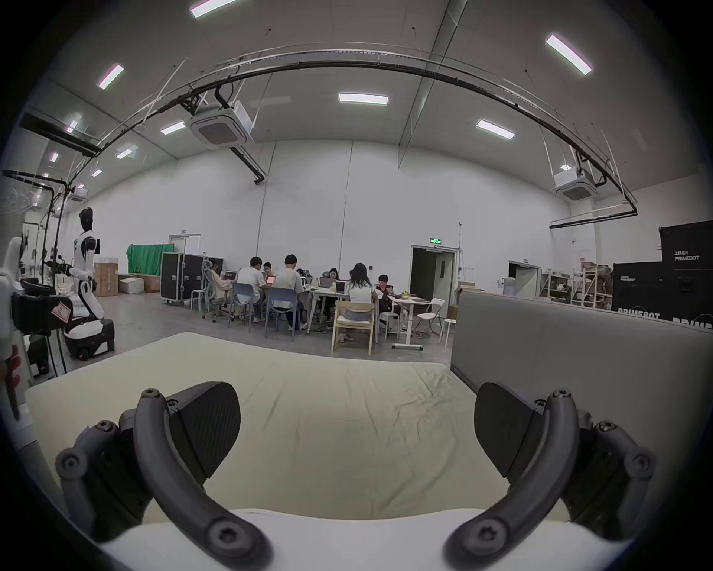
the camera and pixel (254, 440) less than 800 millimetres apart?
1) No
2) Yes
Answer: 2) Yes
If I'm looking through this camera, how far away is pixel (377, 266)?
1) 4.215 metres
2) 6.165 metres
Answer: 2) 6.165 metres
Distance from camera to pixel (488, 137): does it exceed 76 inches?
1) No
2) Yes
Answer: 2) Yes
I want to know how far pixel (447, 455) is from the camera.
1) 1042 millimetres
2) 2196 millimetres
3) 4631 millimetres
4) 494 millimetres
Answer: 4) 494 millimetres
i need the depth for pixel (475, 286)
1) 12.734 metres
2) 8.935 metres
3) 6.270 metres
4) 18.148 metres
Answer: 3) 6.270 metres
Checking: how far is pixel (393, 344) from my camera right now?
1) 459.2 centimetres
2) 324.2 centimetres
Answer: 2) 324.2 centimetres
